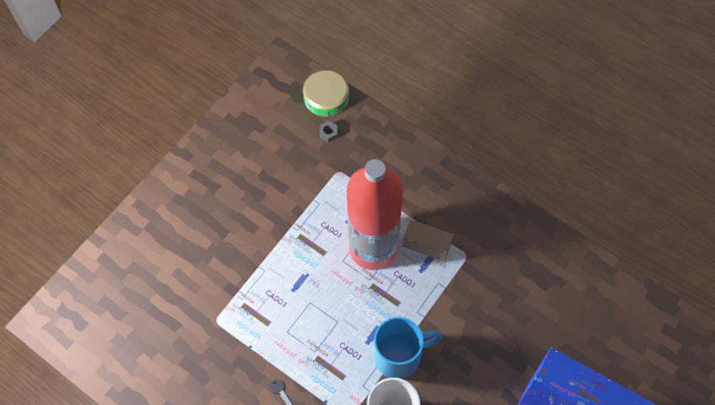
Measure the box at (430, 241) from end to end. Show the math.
Physical size ≈ 7.8 cm
Endpoints: (406, 232), (448, 248)
Size in the image = √((448 − 406)² + (248 − 232)²) = 45 px
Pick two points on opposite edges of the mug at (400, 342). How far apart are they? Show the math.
Physical size ≈ 9.5 cm
Endpoints: (379, 369), (416, 324)
Size in the image = √((416 − 379)² + (369 − 324)²) = 58 px
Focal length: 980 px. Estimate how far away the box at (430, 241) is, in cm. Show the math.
Depth = focal length × physical size / size in the image = 980 × 7.8 / 45 = 169.9 cm
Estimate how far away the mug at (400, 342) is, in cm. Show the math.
Depth = focal length × physical size / size in the image = 980 × 9.5 / 58 = 160.5 cm
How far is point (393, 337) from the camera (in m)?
1.652
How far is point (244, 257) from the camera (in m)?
1.718
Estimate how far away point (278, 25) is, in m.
2.871
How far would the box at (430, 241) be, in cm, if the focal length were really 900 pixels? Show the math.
Depth = focal length × physical size / size in the image = 900 × 7.8 / 45 = 156.0 cm
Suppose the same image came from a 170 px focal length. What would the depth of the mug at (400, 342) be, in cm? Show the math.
Depth = focal length × physical size / size in the image = 170 × 9.5 / 58 = 27.8 cm
